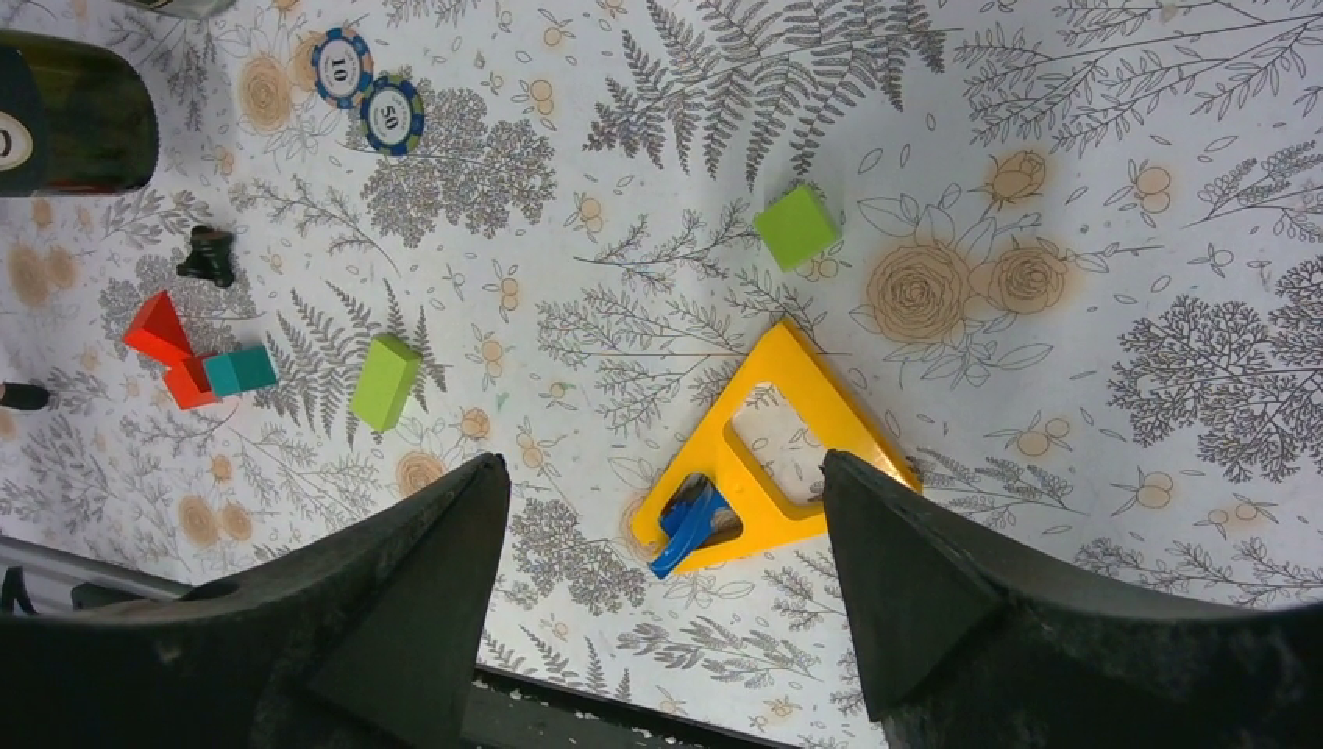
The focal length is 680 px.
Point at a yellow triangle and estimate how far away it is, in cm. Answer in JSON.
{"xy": [783, 365], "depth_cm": 29.0}
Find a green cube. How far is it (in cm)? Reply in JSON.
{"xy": [796, 227], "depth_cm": 26.7}
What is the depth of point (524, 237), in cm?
33.8
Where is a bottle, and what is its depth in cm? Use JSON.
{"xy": [80, 139], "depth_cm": 31.5}
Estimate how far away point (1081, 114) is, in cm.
24.6
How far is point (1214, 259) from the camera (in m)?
0.241
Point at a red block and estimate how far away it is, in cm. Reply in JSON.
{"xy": [153, 336], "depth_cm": 42.6}
